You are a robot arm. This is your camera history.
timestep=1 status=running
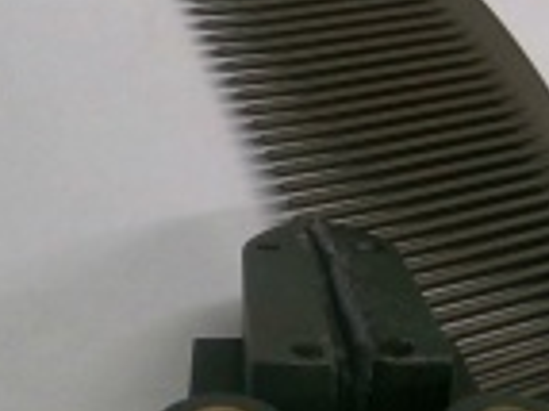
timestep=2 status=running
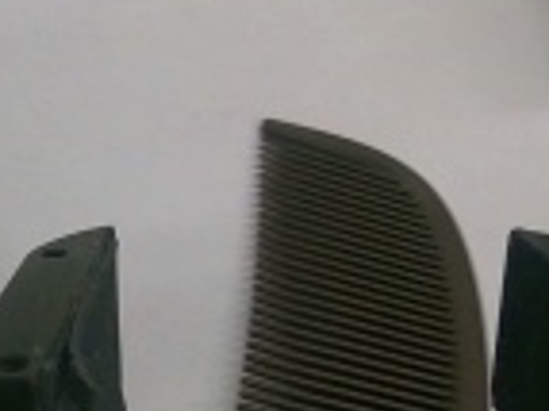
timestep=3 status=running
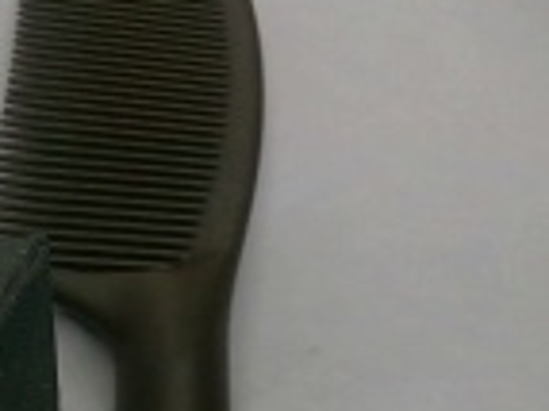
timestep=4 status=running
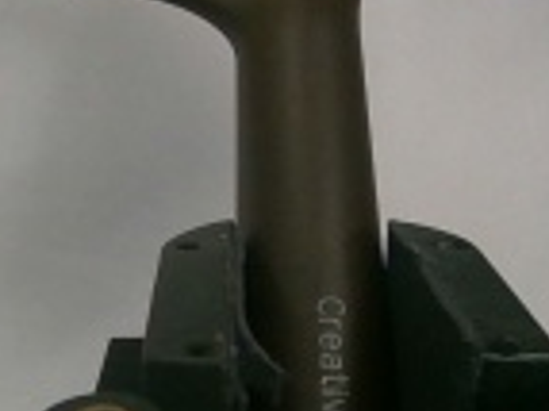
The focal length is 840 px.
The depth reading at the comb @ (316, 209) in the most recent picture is 9.6 cm.
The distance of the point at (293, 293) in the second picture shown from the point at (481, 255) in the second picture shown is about 5.5 cm.
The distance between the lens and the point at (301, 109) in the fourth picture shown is 10.5 cm.
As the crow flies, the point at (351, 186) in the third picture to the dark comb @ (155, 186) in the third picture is 4.5 cm.
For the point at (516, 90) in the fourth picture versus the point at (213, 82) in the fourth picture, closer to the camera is the point at (213, 82) in the fourth picture.
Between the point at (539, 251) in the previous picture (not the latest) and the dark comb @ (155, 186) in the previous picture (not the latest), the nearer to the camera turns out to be the dark comb @ (155, 186) in the previous picture (not the latest).
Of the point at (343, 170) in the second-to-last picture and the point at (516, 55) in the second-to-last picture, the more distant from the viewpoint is the point at (516, 55) in the second-to-last picture.
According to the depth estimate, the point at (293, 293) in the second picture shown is 16.8 cm from the camera.
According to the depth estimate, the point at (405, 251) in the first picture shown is 11.0 cm from the camera.
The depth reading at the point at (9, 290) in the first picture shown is 10.2 cm.
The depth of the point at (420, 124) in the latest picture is 25.8 cm.
